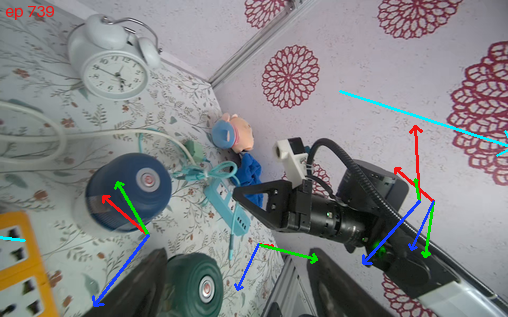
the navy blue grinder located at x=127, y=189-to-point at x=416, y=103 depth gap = 306mm
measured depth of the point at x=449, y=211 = 469mm
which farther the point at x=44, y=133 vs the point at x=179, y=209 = The point at x=179, y=209
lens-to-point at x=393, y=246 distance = 220mm
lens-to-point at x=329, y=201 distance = 254mm
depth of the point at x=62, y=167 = 243mm
